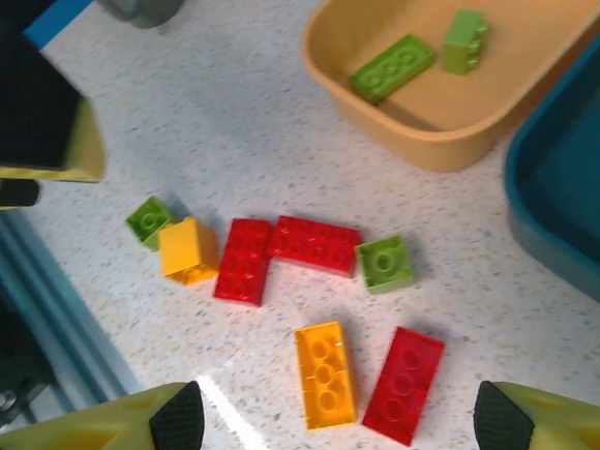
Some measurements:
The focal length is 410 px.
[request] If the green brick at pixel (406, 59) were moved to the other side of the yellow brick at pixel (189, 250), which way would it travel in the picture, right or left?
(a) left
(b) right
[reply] (a) left
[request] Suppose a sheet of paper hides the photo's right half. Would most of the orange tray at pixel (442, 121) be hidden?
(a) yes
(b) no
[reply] (a) yes
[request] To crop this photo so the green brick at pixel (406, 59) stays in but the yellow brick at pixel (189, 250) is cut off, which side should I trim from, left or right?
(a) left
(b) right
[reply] (a) left
